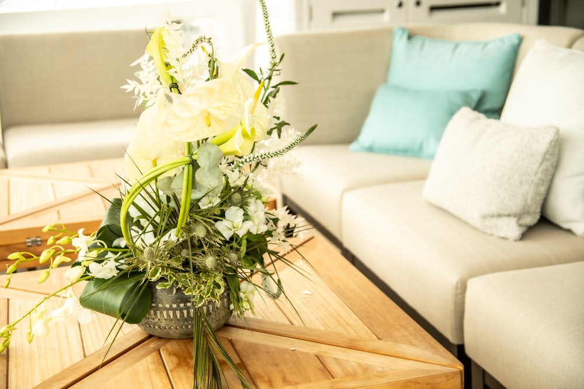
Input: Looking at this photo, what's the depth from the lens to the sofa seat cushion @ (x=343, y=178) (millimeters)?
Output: 3530 millimeters
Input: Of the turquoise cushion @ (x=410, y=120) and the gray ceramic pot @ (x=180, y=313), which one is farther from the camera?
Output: The turquoise cushion
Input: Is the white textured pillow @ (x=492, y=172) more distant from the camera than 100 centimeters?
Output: Yep
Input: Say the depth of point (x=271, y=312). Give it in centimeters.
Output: 244.0 centimeters
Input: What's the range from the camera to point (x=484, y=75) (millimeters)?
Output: 3665 millimeters
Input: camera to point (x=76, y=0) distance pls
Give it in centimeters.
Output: 537.4 centimeters
